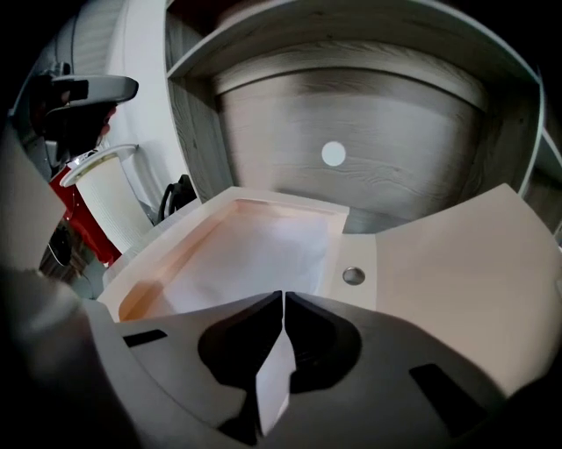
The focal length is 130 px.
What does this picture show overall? A wide-angle view past dark gripper fingers shows an open, pale box with its lid folded back in front of a grey wood-grain shelf unit.
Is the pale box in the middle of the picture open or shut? The box is open.
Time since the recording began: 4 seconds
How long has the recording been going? 4 seconds
I'm wondering how far the spot at pixel column 219, row 176 is from the paper at column 255, row 255. (in centimetres) Leave out the unit. 29.9
Compute the depth of the paper at column 255, row 255 in camera coordinates. (in centimetres) Leave out the unit. 20.0
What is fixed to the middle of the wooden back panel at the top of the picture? A white round disc
